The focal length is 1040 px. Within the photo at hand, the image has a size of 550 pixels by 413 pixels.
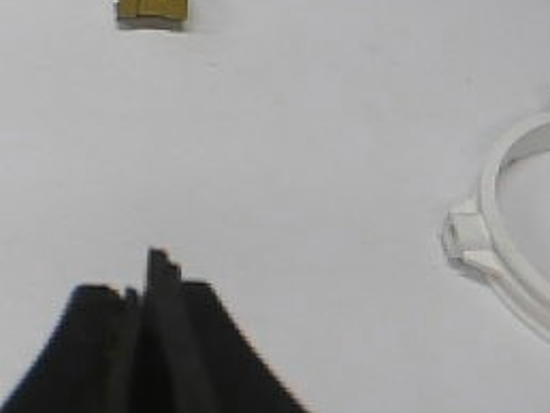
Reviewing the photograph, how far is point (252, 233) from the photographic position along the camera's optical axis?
0.422 metres

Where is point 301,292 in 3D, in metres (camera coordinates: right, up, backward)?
(0.010, -0.033, -0.408)

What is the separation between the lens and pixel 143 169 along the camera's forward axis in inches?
17.08

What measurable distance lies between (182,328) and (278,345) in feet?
0.928

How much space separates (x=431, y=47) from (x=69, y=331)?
1.379 feet

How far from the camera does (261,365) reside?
10.5 cm

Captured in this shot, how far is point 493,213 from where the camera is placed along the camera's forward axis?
0.428 metres

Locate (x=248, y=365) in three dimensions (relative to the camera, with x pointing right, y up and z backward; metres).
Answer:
(-0.003, -0.015, -0.105)

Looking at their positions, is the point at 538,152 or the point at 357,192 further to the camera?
the point at 538,152

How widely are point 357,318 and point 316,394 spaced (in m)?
0.037

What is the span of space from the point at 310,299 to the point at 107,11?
7.04 inches

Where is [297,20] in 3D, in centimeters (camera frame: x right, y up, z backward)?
(1.1, 9.1, -50.9)

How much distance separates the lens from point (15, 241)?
39.9 cm

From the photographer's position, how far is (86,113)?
448 millimetres

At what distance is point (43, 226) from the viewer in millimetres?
406

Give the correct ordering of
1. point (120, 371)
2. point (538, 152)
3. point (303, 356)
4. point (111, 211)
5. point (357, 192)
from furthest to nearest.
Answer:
point (538, 152) → point (357, 192) → point (111, 211) → point (303, 356) → point (120, 371)

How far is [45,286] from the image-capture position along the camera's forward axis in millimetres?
389

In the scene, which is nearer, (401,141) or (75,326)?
(75,326)

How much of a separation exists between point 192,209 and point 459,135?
13.0 cm

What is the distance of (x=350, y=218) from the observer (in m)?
0.436

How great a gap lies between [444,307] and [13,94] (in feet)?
0.656

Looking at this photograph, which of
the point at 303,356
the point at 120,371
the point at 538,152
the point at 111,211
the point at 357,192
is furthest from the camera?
the point at 538,152
